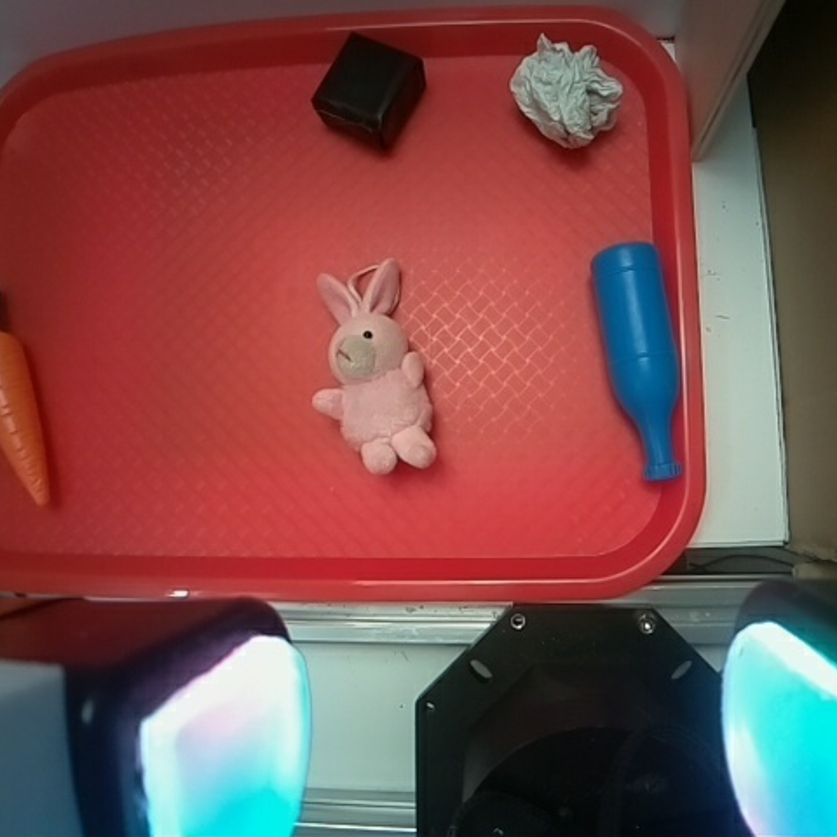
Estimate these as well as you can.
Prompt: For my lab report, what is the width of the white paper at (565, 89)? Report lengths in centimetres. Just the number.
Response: 5.1

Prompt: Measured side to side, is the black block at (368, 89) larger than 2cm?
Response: Yep

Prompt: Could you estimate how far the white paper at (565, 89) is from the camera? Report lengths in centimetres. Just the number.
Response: 26.8

